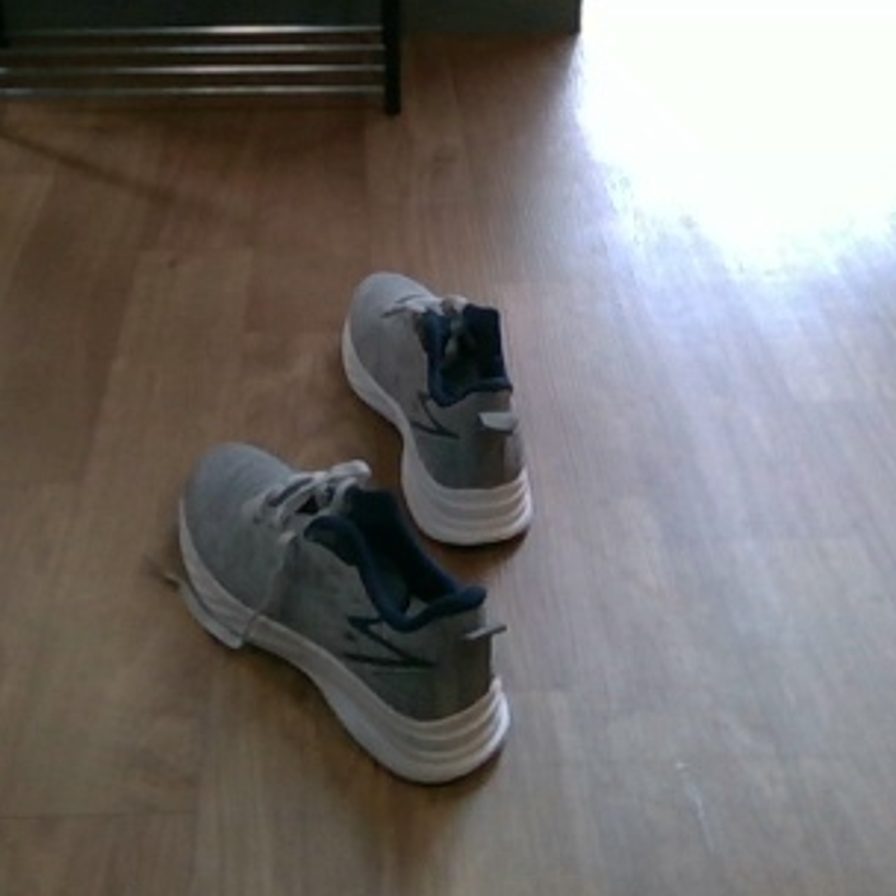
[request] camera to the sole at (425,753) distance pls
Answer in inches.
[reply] roughly 24.9 inches
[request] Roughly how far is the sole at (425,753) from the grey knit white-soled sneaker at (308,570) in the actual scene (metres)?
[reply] roughly 0.116 metres
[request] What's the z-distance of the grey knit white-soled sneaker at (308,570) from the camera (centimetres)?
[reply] roughly 65.3 centimetres
